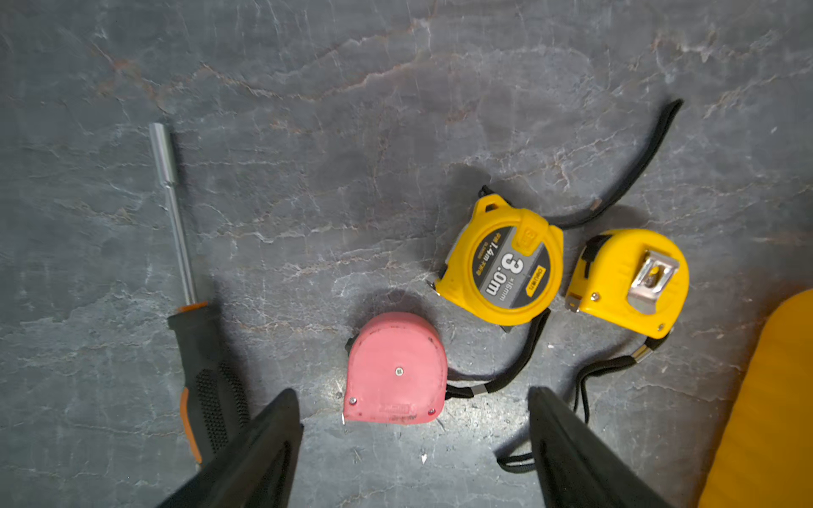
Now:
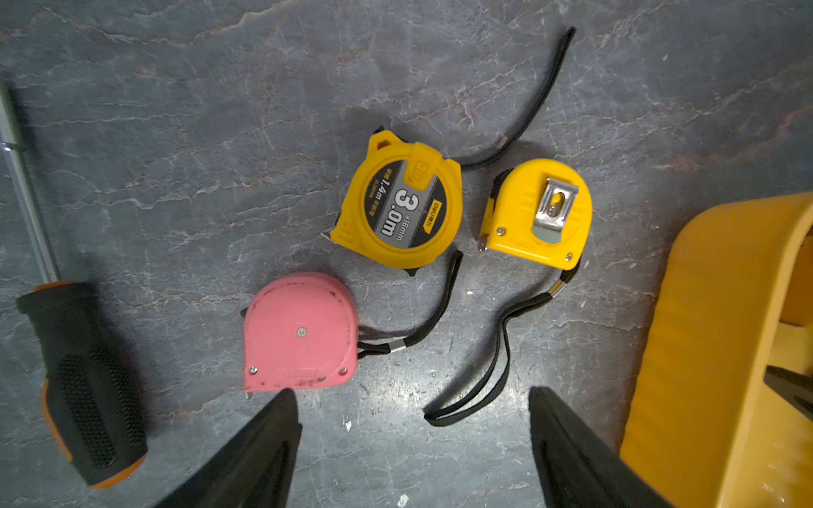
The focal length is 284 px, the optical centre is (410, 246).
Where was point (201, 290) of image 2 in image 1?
[306, 318]
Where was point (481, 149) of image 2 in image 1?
[574, 210]
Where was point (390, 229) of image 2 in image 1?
[494, 289]
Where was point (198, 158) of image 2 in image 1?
[315, 201]
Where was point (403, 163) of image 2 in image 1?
[512, 229]
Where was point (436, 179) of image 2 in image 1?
[542, 247]
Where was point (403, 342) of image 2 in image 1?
[484, 387]
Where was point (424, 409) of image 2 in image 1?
[496, 452]
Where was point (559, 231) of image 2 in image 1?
[654, 302]
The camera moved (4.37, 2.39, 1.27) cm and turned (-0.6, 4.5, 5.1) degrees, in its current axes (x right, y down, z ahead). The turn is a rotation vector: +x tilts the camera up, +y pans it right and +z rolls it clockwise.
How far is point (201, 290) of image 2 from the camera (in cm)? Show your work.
Same point in image 1: (306, 318)
Lens distortion: small
Corrected for the turn = (306, 318) rotated by (0.6, -4.5, -5.1) degrees = (287, 327)
Disparity in x = 287 - 201 = 86 px
Pixels from centre = 287 - 410 = -123 px
Depth = (focal length × move right - pixels from centre × move ahead) / disparity = (284 × 4.37 - (-123) × 1.27) / 86 = (1241.08 - (-156.21)) / 86 = 1397.29 / 86 = 16.2 cm
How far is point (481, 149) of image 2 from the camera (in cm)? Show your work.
Same point in image 1: (574, 210)
Lens distortion: small
Corrected for the turn = (574, 210) rotated by (0.6, -4.5, -5.1) degrees = (542, 196)
Disparity in x = 542 - 481 = 61 px
Pixels from centre = 542 - 410 = 132 px
Depth = (focal length × move right - pixels from centre × move ahead) / disparity = (284 × 4.37 - 132 × 1.27) / 61 = (1241.08 - 167.64) / 61 = 1073.44 / 61 = 17.6 cm
